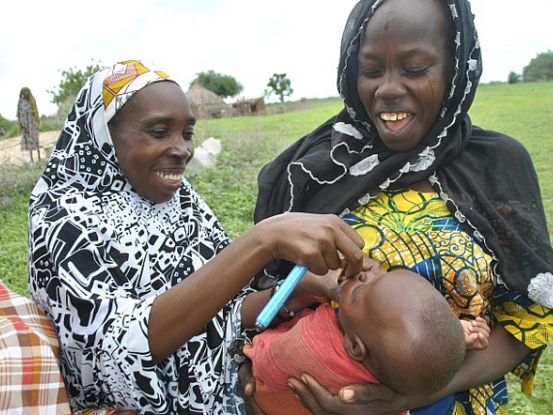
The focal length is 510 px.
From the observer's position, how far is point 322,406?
1592mm

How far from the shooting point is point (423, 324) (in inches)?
56.6

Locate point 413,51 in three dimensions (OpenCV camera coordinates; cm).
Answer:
(46, -53, 172)

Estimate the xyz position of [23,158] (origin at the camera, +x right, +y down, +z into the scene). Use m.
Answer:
(-4.93, -0.95, 9.98)

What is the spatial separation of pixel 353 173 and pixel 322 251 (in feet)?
1.83

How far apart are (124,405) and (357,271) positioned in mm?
922

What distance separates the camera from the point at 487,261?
1.72 m

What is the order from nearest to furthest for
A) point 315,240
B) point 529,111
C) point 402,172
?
point 315,240 → point 402,172 → point 529,111

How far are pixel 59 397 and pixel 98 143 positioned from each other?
869mm

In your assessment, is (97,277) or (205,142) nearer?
(97,277)

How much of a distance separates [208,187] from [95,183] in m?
6.07

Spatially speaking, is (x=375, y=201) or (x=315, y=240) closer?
(x=315, y=240)

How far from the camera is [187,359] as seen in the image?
1.85 metres

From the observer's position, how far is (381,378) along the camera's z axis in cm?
150

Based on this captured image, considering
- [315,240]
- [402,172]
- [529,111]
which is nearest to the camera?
[315,240]

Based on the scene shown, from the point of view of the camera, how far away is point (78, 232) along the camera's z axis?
1.65 meters

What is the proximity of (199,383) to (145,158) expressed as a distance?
0.84 metres

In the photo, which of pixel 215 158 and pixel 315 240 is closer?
pixel 315 240

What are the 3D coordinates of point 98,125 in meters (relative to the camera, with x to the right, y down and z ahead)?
(-0.65, -0.30, 1.87)

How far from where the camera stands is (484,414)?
5.90 ft

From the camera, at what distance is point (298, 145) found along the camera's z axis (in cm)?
216

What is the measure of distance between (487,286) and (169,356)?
44.9 inches

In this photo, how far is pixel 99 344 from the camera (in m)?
1.60
